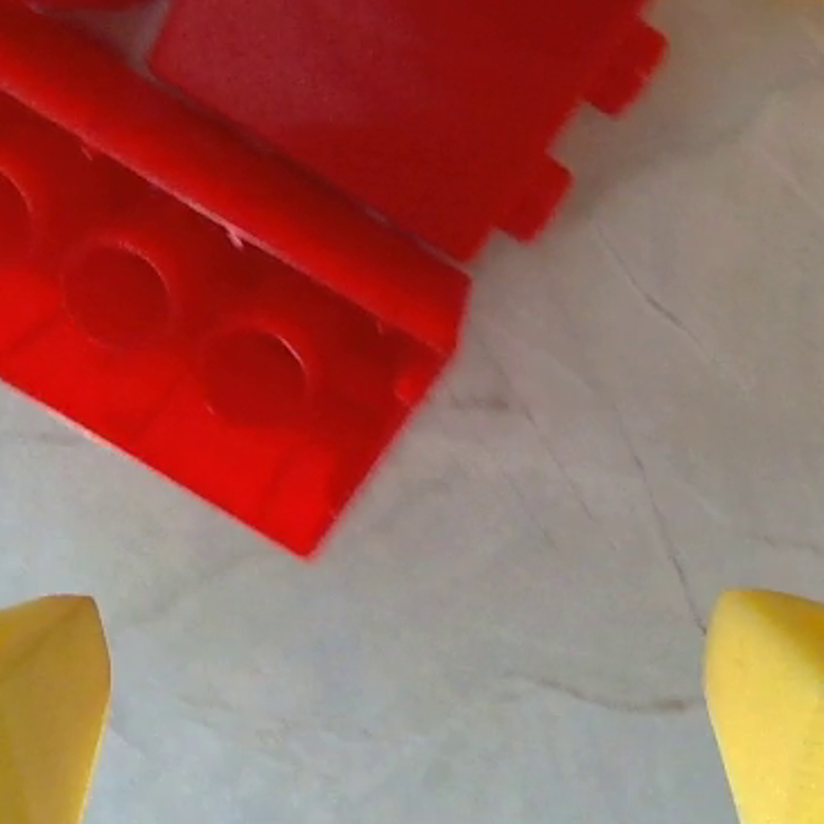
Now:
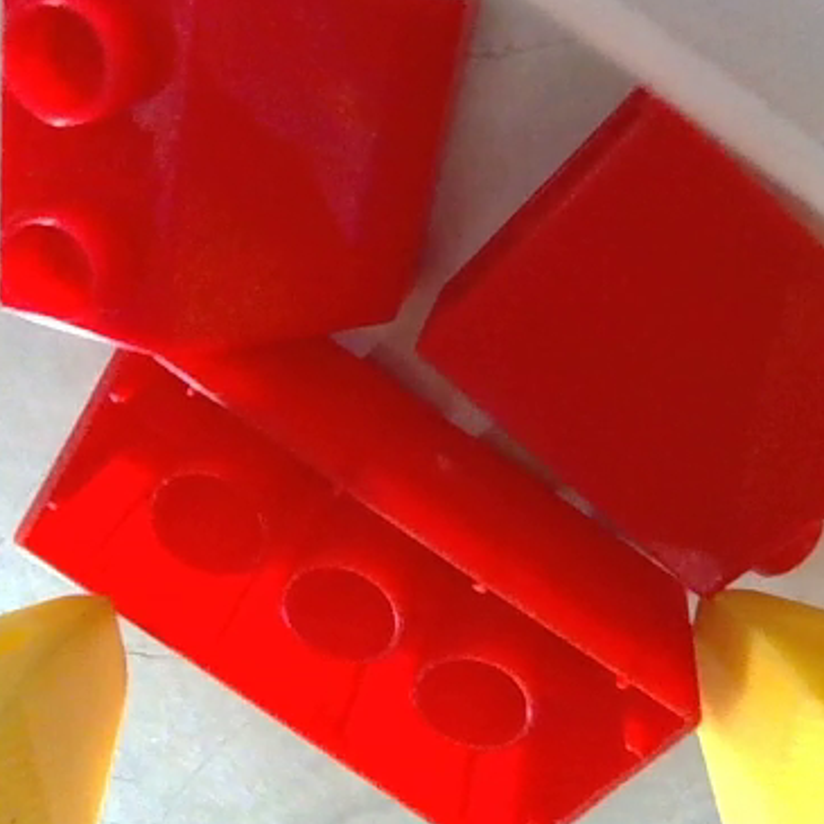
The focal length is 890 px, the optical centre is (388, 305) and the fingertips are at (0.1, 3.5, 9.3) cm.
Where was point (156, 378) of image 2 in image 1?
out of view
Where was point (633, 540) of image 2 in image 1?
[380, 213]
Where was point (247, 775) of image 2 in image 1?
[118, 531]
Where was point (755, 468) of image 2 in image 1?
[450, 95]
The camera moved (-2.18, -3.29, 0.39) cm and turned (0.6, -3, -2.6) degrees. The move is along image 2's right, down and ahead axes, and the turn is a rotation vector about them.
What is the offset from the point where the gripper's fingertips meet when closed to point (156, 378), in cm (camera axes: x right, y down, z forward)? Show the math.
Match in image 1: out of view, so can't triangulate
Depth by eye ≈ 8.7 cm
Right of the camera = (x - centre x) × depth / focal length = (156 - 388) × 8.7 / 890 = -2.3 cm
Down from the camera = (y - centre y) × depth / focal length = (378 - 305) × 8.7 / 890 = 0.7 cm
From the fingertips = (right, down, depth) - fingertips = (-2.3, 0.7, 8.7) - (0.1, 3.5, 9.3) = (-2.4, -2.8, -0.6) cm
Would the fingertips close on that exact spot? no
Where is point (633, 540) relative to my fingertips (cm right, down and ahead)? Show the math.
Match in image 1: (380, 213)
Lens distortion: small
With the camera's turn undone = (380, 213) rotated by (-0.6, 3, 2.6) degrees = (431, 223)
Disparity in y = 223 - 540 = -317 px
Pixels from centre = 223 - 305 = -82 px
Depth = (focal length × move down - pixels from centre × move ahead) / disparity = (890 × (-3.29) - (-82) × 0.39) / (-317) = (-2928.1 - (-31.98)) / (-317) = -2896.12 / (-317) = 9.1 cm
Right of the camera = (x - centre x) × depth / focal length = (633 - 388) × 9.1 / 890 = 2.5 cm
Down from the camera = (y - centre y) × depth / focal length = (540 - 305) × 9.1 / 890 = 2.4 cm
From the fingertips = (right, down, depth) - fingertips = (2.5, 2.4, 9.1) - (0.1, 3.5, 9.3) = (2.4, -1.1, -0.2) cm
Would the fingertips close on that exact spot? maybe
